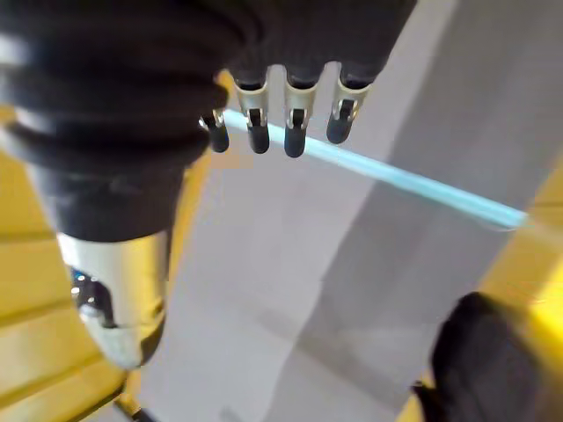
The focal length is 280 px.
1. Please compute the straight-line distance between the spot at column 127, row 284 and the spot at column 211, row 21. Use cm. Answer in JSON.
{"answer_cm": 7.1}
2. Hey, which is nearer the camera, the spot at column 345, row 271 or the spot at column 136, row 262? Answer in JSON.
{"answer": "spot at column 136, row 262"}
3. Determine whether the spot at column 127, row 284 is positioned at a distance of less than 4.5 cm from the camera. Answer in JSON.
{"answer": false}
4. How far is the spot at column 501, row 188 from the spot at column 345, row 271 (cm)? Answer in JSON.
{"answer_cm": 35.9}
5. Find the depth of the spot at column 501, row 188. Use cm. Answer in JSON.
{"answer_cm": 55.6}
